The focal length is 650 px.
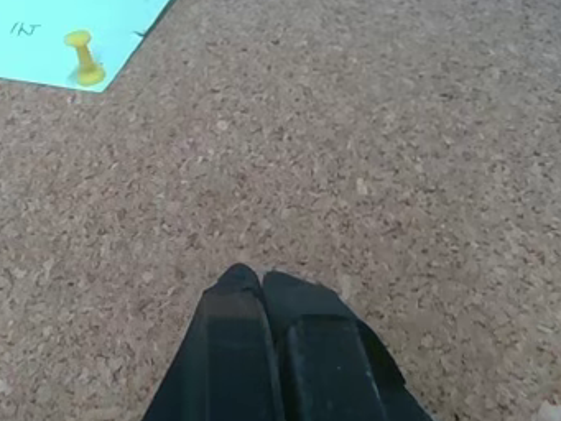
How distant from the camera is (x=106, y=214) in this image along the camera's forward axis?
12.8cm

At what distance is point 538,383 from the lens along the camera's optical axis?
0.099 m

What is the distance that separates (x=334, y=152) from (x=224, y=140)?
2.4cm

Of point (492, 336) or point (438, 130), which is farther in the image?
point (438, 130)

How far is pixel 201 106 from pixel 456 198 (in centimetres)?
6.2

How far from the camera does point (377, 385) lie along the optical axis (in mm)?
72

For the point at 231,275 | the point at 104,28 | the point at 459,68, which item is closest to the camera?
the point at 231,275

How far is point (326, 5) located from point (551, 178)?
0.082 meters

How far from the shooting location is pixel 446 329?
0.106 meters

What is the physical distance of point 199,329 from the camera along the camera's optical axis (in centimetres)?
7.7

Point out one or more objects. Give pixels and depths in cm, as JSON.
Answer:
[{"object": "yellow pushpin", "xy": [88, 64], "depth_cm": 16.3}]

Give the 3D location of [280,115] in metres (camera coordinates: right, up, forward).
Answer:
(0.000, 0.021, 0.148)

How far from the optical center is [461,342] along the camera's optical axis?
10.4 centimetres

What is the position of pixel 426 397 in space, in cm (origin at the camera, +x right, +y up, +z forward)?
(2.2, -2.8, 9.8)

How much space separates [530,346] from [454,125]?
0.180 feet

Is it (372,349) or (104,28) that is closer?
(372,349)

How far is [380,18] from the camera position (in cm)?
17.5

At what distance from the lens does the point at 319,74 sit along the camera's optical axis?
0.159 m
